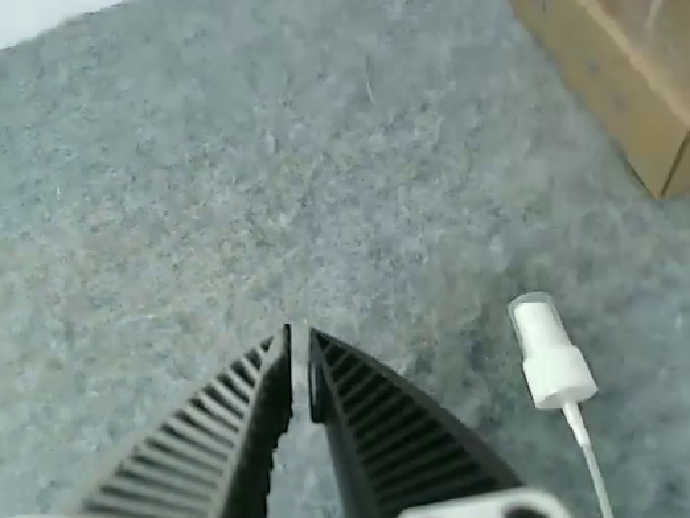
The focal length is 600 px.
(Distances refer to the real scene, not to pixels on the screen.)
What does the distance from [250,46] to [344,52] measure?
0.188 feet

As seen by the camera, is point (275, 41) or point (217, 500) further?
point (275, 41)

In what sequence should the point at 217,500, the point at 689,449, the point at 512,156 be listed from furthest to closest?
the point at 512,156
the point at 689,449
the point at 217,500

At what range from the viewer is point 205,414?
0.100 metres

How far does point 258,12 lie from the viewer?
1.168ft

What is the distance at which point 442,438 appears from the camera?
0.095m

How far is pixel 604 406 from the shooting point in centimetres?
21.2

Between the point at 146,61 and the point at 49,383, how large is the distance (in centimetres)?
19.1

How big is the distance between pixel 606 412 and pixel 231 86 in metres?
0.243

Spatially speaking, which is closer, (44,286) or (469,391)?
(469,391)

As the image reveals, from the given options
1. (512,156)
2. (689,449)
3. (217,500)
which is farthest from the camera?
(512,156)

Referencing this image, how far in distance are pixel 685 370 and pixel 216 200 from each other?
8.30 inches

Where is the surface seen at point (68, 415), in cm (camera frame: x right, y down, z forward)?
(-11.8, 6.7, 25.9)

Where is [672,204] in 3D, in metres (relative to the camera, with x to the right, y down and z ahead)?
(0.131, -0.022, 0.238)

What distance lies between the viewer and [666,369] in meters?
0.213

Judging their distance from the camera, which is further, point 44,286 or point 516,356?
point 44,286

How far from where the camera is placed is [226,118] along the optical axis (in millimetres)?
314

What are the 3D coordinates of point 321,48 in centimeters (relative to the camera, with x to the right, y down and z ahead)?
(-1.3, -11.7, 32.7)

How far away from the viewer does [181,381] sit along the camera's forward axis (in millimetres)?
255

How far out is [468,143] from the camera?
272 mm

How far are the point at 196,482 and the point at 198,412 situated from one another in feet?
0.055

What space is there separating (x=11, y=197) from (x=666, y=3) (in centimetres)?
35.7

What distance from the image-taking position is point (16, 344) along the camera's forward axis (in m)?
0.280
